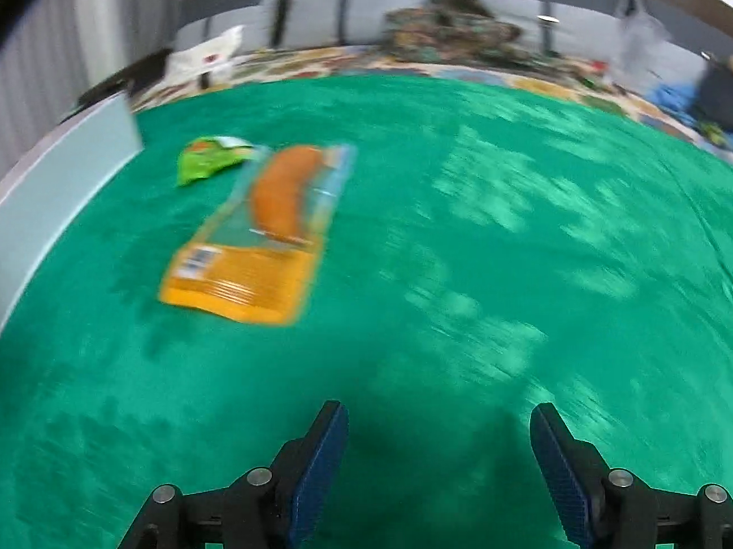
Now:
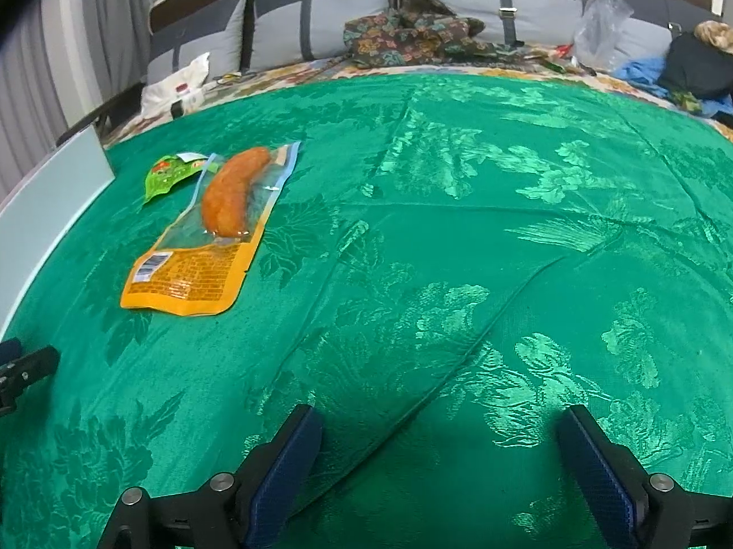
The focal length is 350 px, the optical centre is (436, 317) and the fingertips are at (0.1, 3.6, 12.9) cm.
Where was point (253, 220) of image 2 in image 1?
[309, 227]
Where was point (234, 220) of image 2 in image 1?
[289, 224]
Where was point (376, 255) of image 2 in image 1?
[435, 281]
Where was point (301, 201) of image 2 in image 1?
[358, 214]
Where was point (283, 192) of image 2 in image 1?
[340, 201]
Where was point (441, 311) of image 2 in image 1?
[498, 346]
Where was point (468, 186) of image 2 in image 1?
[520, 220]
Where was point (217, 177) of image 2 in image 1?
[267, 172]
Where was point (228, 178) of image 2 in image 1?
[279, 176]
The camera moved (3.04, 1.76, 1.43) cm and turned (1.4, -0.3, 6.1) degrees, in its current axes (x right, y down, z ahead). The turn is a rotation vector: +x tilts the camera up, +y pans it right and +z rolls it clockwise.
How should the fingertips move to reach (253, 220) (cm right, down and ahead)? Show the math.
Same point in image 1: (309, 227)
Lens distortion: too large to triangulate
Depth by eye ~ 18.9 cm
Right of the camera ~ -11.3 cm
Down from the camera ~ -6.0 cm
From the fingertips = (right, down, depth) - fingertips = (-11.3, -6.0, 18.9) - (0.1, 3.6, 12.9) = (-11.4, -9.6, 6.0) cm
If I closed now, would that point be between the fingertips? no
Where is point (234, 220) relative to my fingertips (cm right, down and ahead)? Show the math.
Same point in image 1: (289, 224)
Lens distortion: too large to triangulate
Depth by eye ~ 18.2 cm
Right of the camera ~ -12.4 cm
Down from the camera ~ -5.9 cm
From the fingertips = (right, down, depth) - fingertips = (-12.4, -5.9, 18.2) - (0.1, 3.6, 12.9) = (-12.5, -9.5, 5.3) cm
If I closed now, would that point be between the fingertips? no
